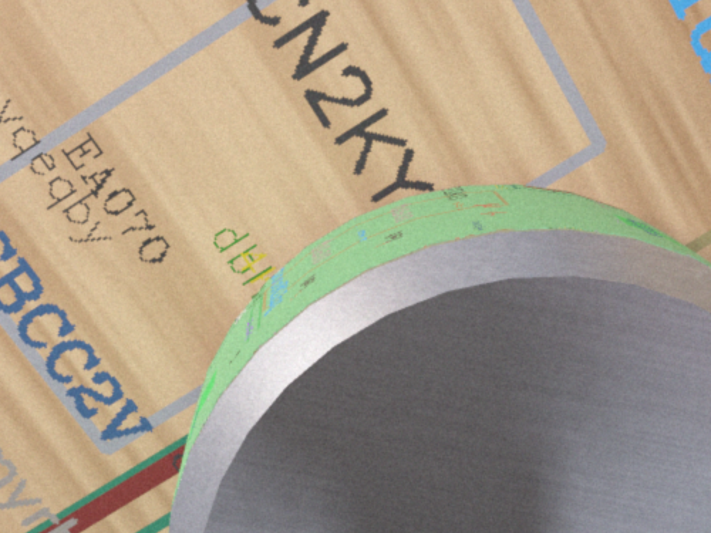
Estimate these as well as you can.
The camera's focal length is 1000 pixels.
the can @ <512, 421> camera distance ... 0.109 metres
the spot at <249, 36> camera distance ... 0.131 metres
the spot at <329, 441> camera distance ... 0.109 metres
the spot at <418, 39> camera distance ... 0.132 metres
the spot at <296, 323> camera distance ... 0.109 metres
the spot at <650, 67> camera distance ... 0.135 metres
